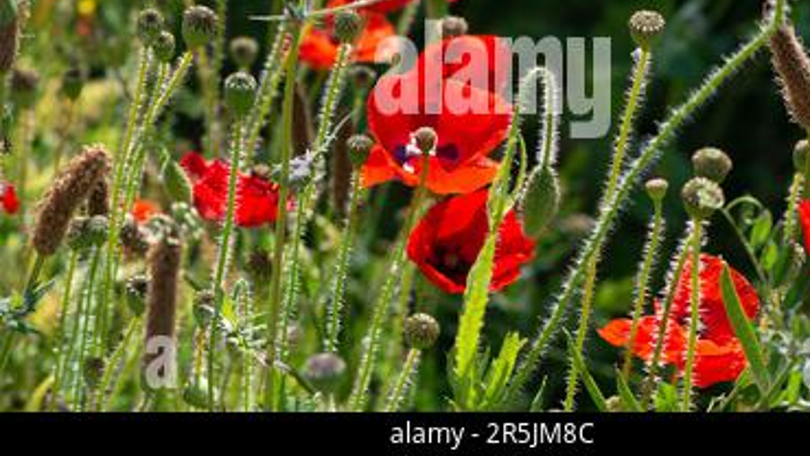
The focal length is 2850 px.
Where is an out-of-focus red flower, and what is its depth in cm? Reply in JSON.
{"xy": [710, 332], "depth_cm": 97.1}
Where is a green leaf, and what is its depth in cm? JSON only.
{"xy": [745, 332], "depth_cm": 88.4}
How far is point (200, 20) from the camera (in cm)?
89.5
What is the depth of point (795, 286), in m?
0.971
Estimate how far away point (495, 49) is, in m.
1.010
